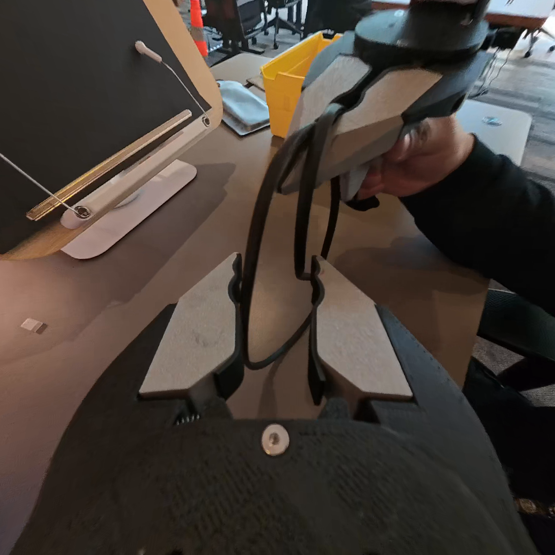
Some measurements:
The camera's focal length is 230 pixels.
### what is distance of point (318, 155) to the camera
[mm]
104 millimetres

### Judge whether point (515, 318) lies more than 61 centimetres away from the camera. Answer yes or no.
no

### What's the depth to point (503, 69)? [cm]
249.1 centimetres

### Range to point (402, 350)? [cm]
7.5 centimetres

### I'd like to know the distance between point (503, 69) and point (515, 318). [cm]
379.3 centimetres

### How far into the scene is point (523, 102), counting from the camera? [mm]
2095 millimetres

